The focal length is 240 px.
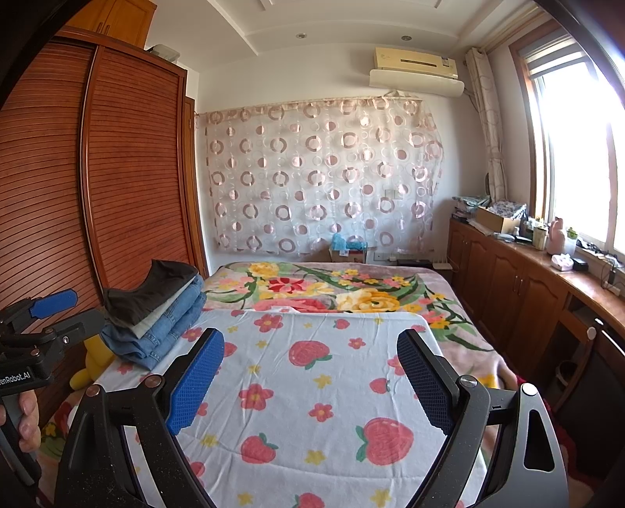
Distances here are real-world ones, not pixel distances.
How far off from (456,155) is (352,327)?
220.7cm

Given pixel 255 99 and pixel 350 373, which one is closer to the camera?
pixel 350 373

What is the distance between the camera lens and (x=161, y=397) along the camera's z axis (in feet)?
0.240

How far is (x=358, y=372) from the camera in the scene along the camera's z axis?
0.414 m

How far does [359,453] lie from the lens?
262 mm

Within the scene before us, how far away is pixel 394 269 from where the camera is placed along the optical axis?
1.611 meters

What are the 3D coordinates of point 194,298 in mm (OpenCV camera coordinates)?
(-283, 70, 562)

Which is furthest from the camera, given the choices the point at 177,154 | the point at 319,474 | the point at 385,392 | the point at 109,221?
the point at 177,154

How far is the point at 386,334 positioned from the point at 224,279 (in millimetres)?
1173

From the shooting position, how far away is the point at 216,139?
209.9 cm

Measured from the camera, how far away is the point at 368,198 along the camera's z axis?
2.181 metres

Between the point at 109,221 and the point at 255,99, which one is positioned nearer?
the point at 109,221

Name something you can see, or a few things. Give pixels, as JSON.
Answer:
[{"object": "wardrobe", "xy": [98, 176]}]

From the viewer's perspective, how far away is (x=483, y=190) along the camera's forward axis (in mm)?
1943

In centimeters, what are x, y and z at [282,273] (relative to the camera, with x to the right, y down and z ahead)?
(-17.3, 2.4, 155.8)

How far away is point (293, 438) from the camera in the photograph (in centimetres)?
29.2

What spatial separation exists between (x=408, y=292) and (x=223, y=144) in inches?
82.48

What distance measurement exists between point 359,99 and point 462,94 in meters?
1.066
